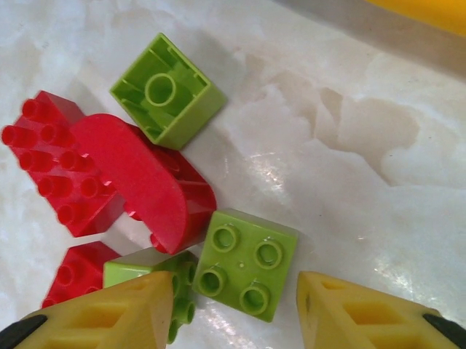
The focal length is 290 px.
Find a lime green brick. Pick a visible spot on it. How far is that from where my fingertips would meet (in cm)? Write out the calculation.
Where the fingertips would meet: at (235, 285), depth ≈ 9.3 cm
Lime green brick: at (164, 92), depth ≈ 11.5 cm
Ahead = object depth − fingertip depth = 11.5 − 9.3 = 2.2 cm
Right of the fingertips ≈ -2.8 cm
Down from the fingertips ≈ -7.0 cm
Distance = √(ahead² + right² + down²) = √(2.2² + (-2.8)² + (-7.0)²) = 7.9 cm
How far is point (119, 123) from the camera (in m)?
0.104
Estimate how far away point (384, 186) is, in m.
0.108
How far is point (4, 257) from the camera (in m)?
0.155
